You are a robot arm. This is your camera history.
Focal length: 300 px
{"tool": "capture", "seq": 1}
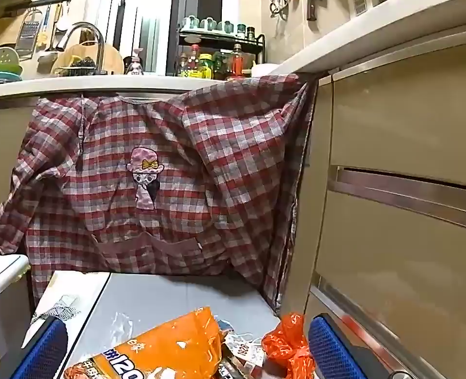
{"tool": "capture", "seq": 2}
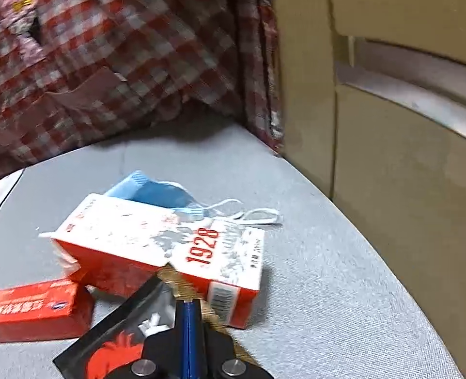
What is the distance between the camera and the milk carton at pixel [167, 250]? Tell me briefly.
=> Roughly 153 mm from the viewpoint.
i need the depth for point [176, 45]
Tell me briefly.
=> Depth: 306 mm.
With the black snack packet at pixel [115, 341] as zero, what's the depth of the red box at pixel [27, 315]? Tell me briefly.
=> 23 mm more distance.
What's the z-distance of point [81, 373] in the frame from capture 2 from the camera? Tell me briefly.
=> 112 mm.
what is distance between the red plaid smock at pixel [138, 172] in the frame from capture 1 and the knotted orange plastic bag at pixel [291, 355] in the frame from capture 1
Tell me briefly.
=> Looks like 542 mm.
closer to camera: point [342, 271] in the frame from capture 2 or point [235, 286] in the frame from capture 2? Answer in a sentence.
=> Point [235, 286] in the frame from capture 2 is in front.
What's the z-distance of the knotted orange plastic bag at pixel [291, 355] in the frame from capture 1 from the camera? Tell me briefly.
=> Roughly 374 mm from the viewpoint.
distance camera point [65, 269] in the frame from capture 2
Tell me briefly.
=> Close to 154 mm.
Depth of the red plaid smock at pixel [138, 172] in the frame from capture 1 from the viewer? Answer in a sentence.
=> I'd say 709 mm.
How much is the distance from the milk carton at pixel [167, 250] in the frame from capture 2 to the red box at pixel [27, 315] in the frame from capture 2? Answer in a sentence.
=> It's about 106 mm.
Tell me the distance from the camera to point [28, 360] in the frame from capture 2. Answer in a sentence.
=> Point [28, 360] in the frame from capture 2 sits about 138 mm away.
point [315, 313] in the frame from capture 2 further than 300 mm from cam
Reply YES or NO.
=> NO
